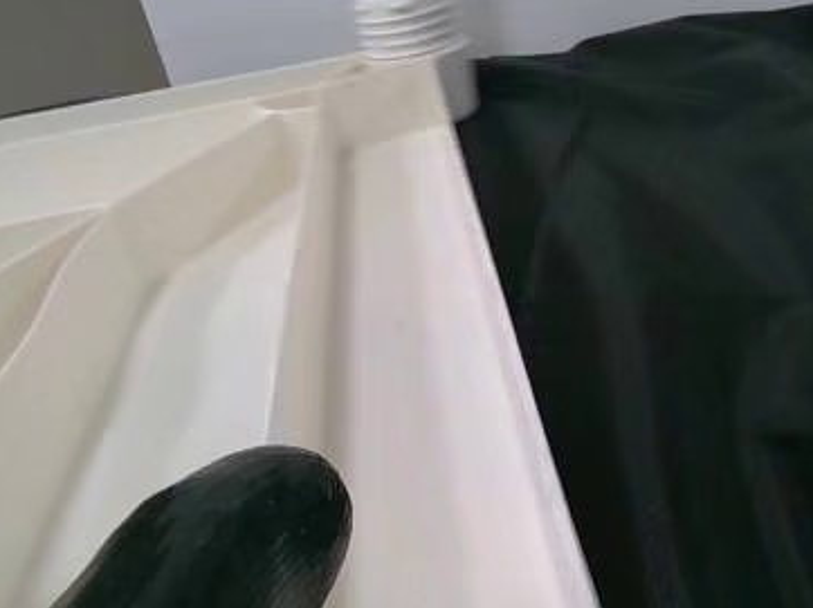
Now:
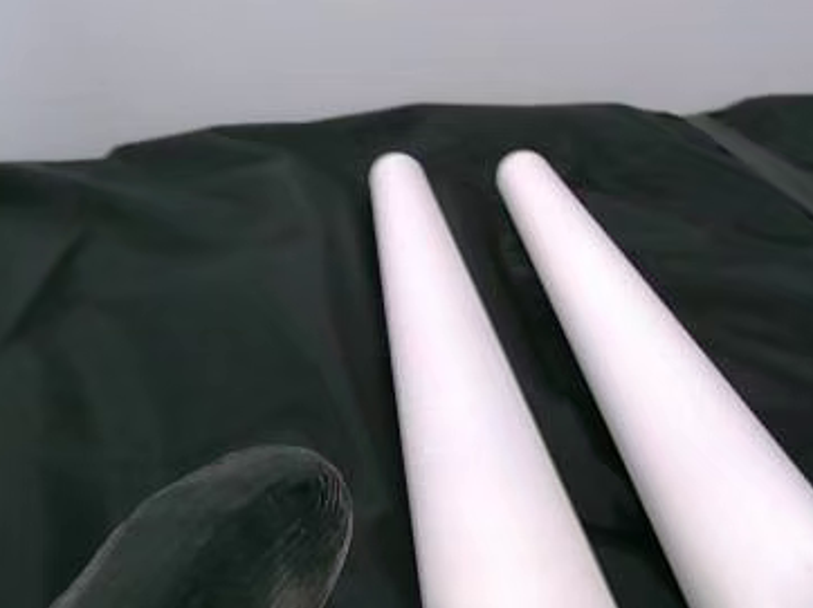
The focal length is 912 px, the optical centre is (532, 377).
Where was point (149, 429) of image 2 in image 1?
[619, 294]
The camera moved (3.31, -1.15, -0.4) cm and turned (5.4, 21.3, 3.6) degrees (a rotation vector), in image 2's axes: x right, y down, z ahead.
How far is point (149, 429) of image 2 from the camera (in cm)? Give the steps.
Same point in image 1: (619, 294)
Lens distortion: small
Without the rotation = (619, 294) rotated by (-5.4, -21.3, -3.6) degrees = (271, 385)
Disparity in x = 271 - 149 = 122 px
Pixels from centre = 271 - 532 = -261 px
Depth = (focal length · move right - pixels from centre · move ahead) / disparity = (912 · 3.31 - (-261) · (-0.4)) / 122 = (3018.72 - 104.4) / 122 = 2914.32 / 122 = 23.9 cm
